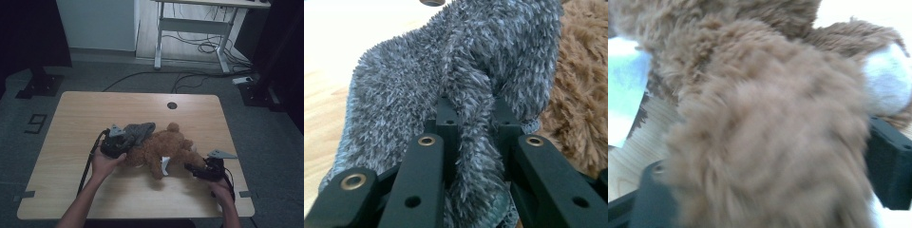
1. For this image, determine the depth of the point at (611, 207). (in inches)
2.4 inches
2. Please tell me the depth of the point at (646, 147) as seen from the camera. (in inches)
8.1 inches
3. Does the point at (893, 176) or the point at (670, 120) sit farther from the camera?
The point at (670, 120)
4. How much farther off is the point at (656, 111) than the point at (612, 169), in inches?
1.4 inches
